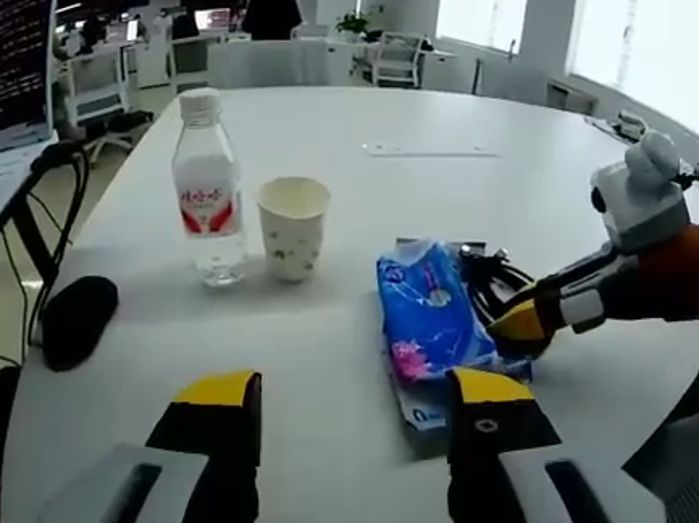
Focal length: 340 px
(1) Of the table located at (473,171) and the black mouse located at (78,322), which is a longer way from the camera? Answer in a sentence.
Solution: Between the table located at (473,171) and the black mouse located at (78,322), the one lying at greater depth is the table.
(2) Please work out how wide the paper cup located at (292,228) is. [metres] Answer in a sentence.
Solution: The estimated width of the paper cup located at (292,228) is 0.05 metres.
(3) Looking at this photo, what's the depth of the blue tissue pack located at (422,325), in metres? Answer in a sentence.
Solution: The camera sees the blue tissue pack located at (422,325) at a depth of 0.25 metres.
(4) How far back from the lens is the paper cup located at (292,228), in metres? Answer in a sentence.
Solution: Seen from the camera, the paper cup located at (292,228) lies at a depth of 0.27 metres.
